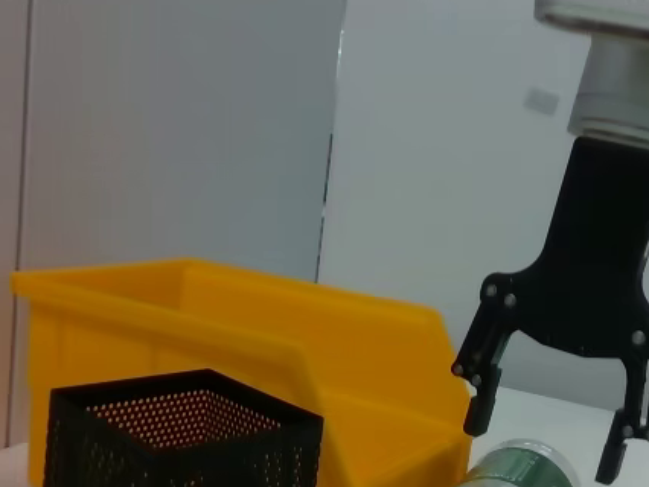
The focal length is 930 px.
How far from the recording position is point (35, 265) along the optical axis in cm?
57.6

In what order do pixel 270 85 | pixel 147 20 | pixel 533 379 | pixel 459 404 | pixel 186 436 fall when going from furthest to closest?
pixel 533 379 > pixel 270 85 > pixel 147 20 > pixel 459 404 > pixel 186 436

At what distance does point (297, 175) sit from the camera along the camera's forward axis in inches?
34.13

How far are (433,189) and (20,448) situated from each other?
0.475 meters

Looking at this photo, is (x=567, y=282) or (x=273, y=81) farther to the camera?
(x=273, y=81)

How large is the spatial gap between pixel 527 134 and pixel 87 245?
45.0cm

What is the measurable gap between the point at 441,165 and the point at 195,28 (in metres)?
0.304

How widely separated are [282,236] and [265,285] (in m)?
0.296

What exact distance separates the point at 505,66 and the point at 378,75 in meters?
0.121

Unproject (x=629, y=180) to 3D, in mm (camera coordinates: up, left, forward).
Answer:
(25, -122, 370)

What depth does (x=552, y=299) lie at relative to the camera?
1.291 feet

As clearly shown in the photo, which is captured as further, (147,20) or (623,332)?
(147,20)

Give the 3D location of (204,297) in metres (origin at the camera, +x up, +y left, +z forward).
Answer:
(-0.034, 0.075, 0.582)

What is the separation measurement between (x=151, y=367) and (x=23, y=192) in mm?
173

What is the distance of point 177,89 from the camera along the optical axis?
2.231 ft

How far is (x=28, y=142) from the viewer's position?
558mm

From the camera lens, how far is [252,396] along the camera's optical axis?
14.15 inches

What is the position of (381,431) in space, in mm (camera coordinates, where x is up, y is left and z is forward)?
(-105, -32, 513)

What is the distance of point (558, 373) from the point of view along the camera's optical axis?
889 mm

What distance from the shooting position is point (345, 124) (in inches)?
36.05

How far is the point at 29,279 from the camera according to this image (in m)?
0.482

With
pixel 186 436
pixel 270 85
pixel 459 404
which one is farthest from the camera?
pixel 270 85

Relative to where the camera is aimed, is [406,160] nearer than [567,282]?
No
